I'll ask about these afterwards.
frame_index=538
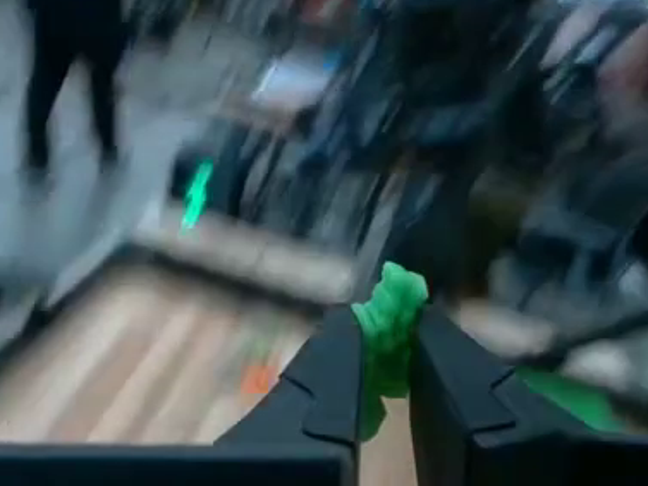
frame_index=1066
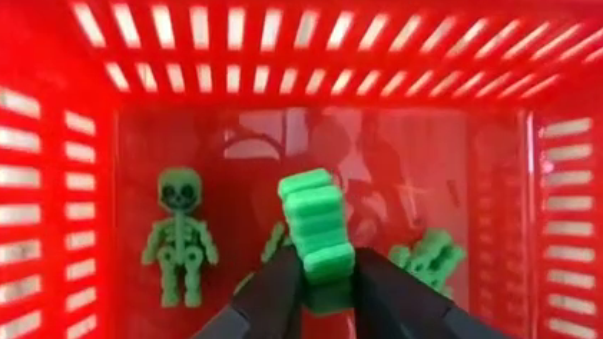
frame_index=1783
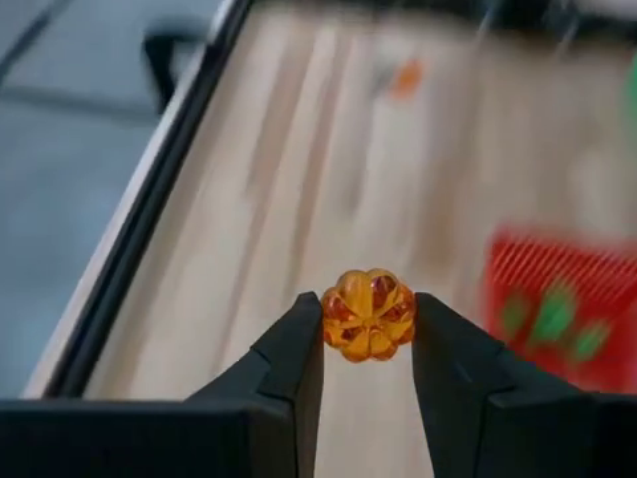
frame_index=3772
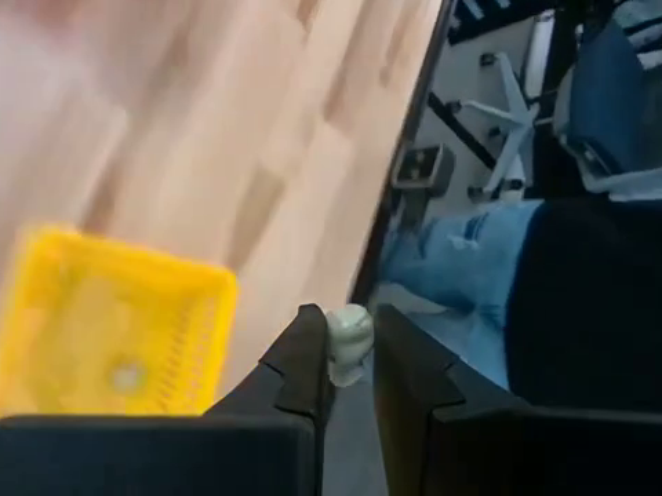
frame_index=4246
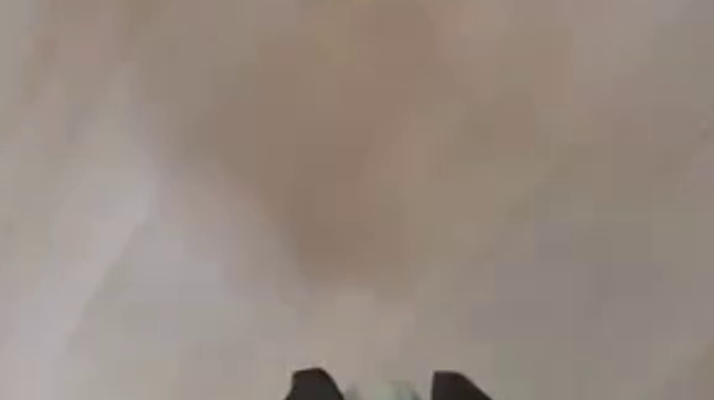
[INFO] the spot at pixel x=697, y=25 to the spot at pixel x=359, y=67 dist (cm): 4.7
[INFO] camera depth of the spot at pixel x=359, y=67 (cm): 11.1
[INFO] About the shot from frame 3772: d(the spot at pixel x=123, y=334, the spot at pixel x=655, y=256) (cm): 56.3
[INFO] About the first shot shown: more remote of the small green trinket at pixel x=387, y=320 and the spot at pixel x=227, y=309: spot at pixel x=227, y=309
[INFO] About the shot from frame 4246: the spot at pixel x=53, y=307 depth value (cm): 12.1
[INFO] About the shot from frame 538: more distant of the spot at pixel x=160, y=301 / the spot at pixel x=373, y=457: spot at pixel x=160, y=301
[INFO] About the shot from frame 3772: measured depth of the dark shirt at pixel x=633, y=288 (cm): 52.4
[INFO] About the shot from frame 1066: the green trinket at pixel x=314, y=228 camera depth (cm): 9.0
